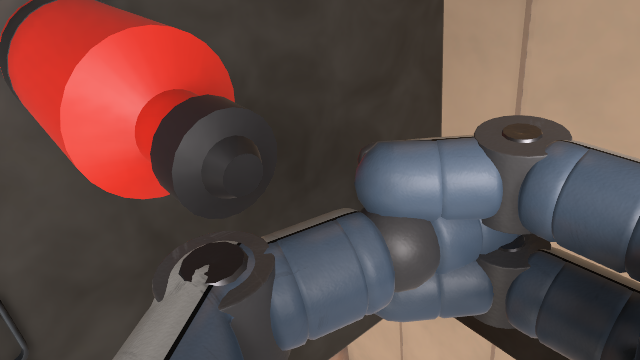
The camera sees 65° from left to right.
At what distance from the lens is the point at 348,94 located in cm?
36.8

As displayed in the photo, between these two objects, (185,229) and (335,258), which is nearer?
(335,258)

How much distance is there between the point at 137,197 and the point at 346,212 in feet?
0.356

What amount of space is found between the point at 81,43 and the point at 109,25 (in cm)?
1.1

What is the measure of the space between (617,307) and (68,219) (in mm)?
263

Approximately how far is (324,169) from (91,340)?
0.626 feet

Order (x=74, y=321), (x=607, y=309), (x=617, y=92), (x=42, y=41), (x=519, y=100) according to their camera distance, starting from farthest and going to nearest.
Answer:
(x=519, y=100) > (x=617, y=92) > (x=74, y=321) > (x=42, y=41) > (x=607, y=309)

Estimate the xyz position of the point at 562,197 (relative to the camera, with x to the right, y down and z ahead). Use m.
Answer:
(0.038, 0.003, 0.079)

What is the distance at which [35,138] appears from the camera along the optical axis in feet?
0.812

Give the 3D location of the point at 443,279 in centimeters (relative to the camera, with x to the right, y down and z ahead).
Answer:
(2.4, 1.9, 9.7)

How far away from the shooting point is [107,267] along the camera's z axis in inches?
11.67

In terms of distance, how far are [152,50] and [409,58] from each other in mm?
273

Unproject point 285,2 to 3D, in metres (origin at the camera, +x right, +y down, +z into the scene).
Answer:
(-0.021, -0.108, 0.308)

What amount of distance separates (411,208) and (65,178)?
0.751ft

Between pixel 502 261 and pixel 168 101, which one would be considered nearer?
pixel 502 261

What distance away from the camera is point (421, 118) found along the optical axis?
1.413 ft

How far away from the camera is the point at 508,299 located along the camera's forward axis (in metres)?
0.095

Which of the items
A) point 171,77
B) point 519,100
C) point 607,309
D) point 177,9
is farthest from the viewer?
point 519,100

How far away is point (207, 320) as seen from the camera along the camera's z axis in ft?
0.236

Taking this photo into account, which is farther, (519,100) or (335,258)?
(519,100)

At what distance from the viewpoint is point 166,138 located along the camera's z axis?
131 millimetres

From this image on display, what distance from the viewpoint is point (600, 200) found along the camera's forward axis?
75 millimetres

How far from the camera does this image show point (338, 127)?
373 millimetres
